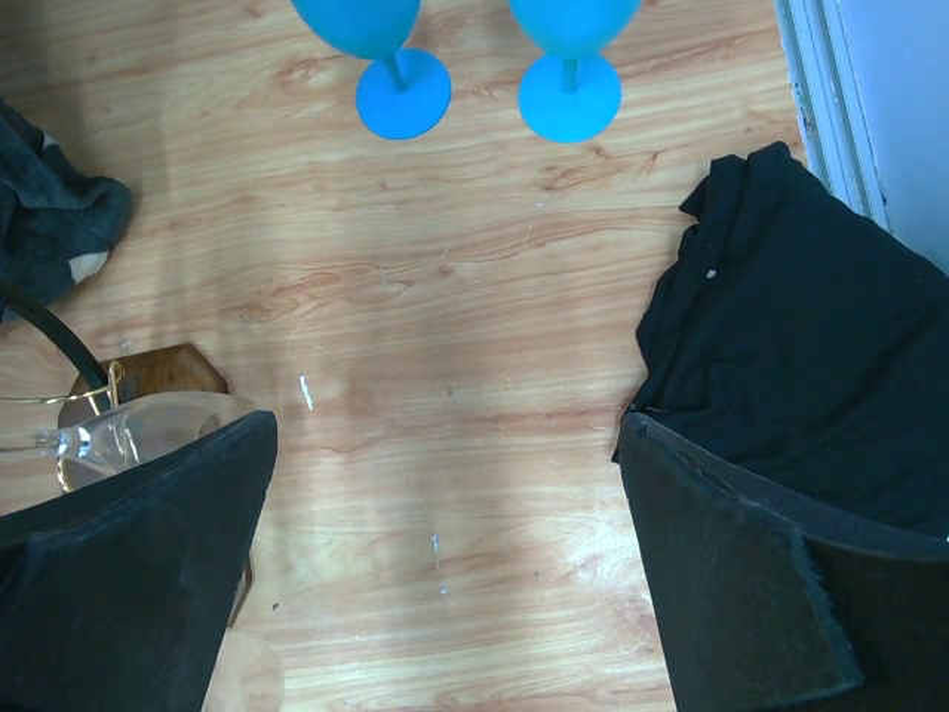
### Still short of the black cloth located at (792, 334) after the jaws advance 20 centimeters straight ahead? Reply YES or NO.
NO

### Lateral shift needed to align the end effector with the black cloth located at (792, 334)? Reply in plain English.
The left-right offset of the black cloth located at (792, 334) with respect to the end effector is 20.0 centimeters to the right.

